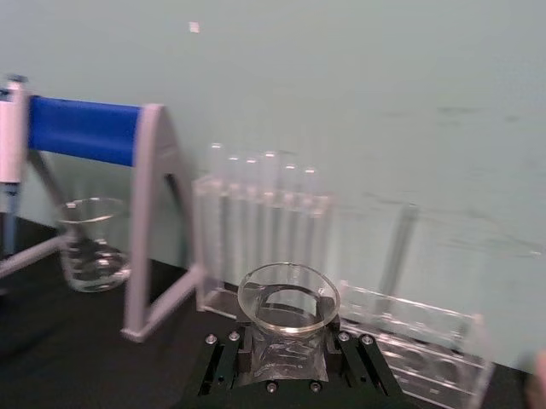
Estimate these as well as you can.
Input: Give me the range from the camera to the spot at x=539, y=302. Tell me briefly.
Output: Measured from the camera, the spot at x=539, y=302 is 35.4 centimeters away.
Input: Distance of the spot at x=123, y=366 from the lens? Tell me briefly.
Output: Along the camera's viewing axis, the spot at x=123, y=366 is 36.6 centimeters out.
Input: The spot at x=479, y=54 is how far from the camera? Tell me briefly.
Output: Relative to the camera, the spot at x=479, y=54 sits at a depth of 30.2 centimeters.
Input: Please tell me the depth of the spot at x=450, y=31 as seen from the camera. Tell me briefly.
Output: In this image, the depth of the spot at x=450, y=31 is roughly 30.5 centimeters.
